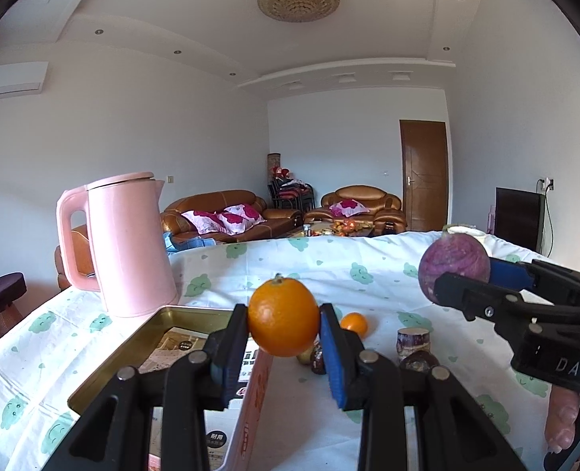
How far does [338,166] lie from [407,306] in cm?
430.2

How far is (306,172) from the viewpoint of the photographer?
460.8cm

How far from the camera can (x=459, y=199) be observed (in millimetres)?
3262

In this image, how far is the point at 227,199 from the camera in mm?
3302

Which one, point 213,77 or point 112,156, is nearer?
point 112,156

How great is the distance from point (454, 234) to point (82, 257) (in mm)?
1557

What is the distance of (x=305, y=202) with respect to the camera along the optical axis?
432.9cm

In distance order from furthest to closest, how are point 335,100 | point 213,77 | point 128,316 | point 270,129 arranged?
point 270,129, point 335,100, point 213,77, point 128,316

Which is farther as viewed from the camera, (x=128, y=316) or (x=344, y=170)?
(x=344, y=170)

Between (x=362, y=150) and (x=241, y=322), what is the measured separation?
4528 mm

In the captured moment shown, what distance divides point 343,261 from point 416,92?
4.608m

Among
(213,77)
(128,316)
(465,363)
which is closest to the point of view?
(465,363)

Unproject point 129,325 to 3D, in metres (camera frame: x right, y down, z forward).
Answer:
(-0.246, 0.136, 0.297)

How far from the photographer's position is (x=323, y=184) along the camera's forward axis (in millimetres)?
4523

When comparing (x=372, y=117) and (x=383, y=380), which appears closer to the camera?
(x=383, y=380)

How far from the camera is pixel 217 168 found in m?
3.481

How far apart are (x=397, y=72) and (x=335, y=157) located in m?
2.000

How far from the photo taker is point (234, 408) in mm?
173

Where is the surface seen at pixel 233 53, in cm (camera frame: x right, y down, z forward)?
(-76.7, -258.0, 266.4)

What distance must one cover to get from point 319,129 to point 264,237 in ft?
8.871

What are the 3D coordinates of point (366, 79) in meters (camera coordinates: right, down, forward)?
(1.347, -2.739, 3.464)

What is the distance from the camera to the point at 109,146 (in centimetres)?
188.7

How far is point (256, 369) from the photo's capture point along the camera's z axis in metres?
0.177
